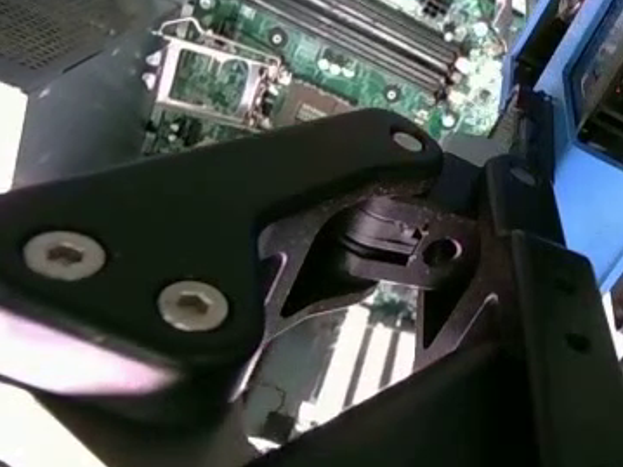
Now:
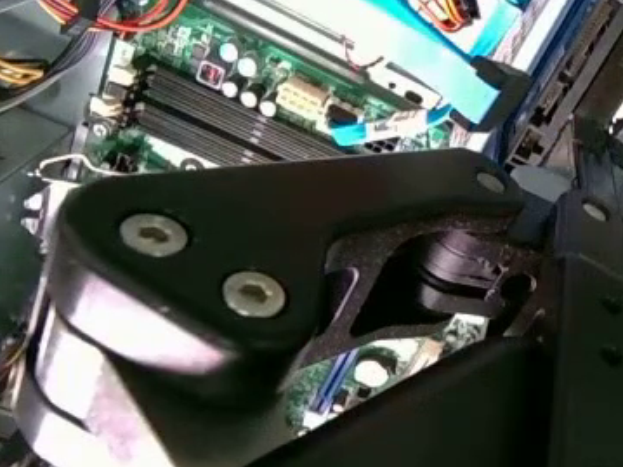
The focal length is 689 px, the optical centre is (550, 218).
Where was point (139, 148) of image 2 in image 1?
[236, 19]
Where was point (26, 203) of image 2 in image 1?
[148, 60]
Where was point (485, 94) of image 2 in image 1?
out of view
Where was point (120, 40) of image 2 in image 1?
out of view
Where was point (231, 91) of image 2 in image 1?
out of view
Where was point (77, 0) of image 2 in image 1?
out of view
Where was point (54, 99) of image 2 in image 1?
out of view
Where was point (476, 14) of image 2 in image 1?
out of view
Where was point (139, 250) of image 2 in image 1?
on the gripper
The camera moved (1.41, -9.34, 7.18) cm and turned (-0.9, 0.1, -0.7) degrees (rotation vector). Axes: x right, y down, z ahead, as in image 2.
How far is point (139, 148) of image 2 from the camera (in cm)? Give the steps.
In image 1: (236, 19)
Lens distortion: small
Corrected for the turn = (236, 19) rotated by (0.9, -0.1, 0.7) degrees = (236, 3)
Parallax in y = 3 - 148 = -145 px
Pixels from centre = 3 - 218 = -215 px
Depth = (focal length × move down - pixels from centre × move ahead) / parallax = (689 × (-9.34) - (-215) × 7.18) / (-145) = (-6435.26 - (-1543.7)) / (-145) = -4891.56 / (-145) = 33.7 cm
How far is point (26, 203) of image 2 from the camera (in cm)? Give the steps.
In image 1: (148, 60)
Lens distortion: too large to triangulate
Estimated depth ≈ 31.7 cm
